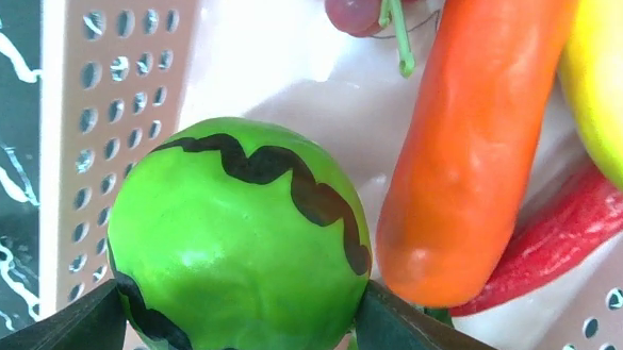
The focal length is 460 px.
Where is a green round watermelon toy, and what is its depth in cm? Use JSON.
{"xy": [241, 247], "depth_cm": 10.6}
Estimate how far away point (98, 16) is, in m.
0.137
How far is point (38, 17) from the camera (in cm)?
21.7
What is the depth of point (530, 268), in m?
0.169
